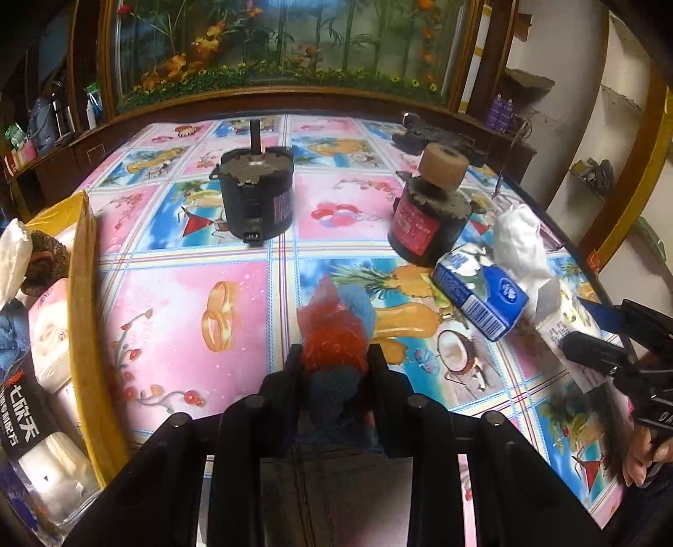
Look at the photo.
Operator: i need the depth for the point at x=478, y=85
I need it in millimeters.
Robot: 1018 mm.
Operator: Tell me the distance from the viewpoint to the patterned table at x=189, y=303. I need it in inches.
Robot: 6.2 in.
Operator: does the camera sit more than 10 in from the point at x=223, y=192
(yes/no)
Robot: No.
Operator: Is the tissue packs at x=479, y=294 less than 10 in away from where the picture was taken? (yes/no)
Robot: Yes.
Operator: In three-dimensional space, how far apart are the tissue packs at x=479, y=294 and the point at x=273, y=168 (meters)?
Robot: 0.174 m.
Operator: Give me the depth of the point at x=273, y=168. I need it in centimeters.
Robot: 17.2 cm.
